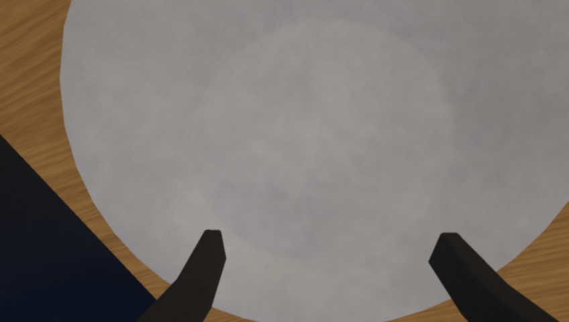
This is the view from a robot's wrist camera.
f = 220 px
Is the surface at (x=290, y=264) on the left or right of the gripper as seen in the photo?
left

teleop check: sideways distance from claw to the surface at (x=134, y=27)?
3.2 inches left

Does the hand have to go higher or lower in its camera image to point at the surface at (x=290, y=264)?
down

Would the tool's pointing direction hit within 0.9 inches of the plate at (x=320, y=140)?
no

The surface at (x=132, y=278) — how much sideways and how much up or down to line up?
5.7 inches left; 3.5 inches down

